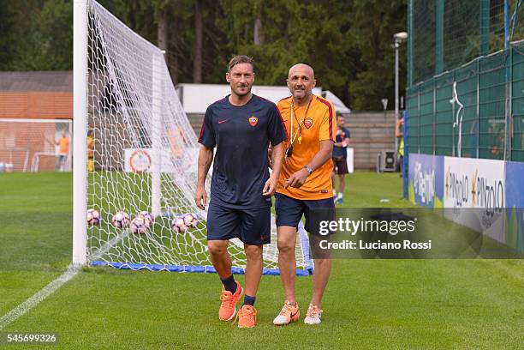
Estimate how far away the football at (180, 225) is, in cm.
1236.7
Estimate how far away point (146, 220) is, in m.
12.30
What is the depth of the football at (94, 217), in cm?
1301.6
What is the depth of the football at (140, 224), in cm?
1213.3
